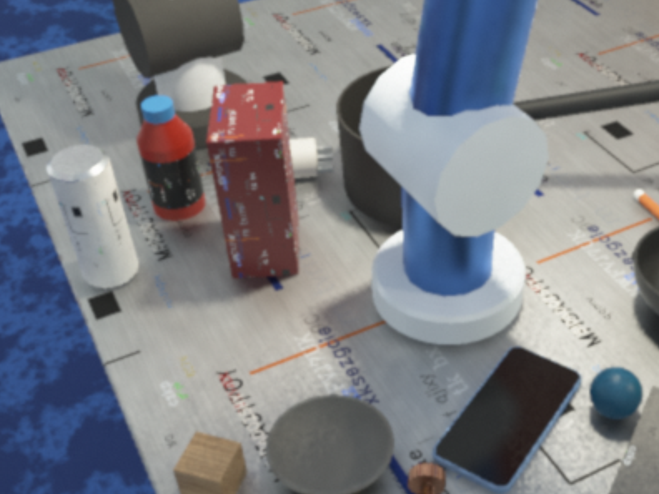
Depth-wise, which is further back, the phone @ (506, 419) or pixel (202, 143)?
pixel (202, 143)
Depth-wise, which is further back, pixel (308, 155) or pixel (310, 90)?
pixel (310, 90)
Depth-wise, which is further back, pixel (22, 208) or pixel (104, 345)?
pixel (22, 208)
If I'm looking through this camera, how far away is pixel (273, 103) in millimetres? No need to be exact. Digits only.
839
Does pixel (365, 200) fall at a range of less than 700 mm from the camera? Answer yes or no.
no
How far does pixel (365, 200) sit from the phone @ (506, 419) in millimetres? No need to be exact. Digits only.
305
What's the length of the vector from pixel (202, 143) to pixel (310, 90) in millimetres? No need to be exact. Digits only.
170
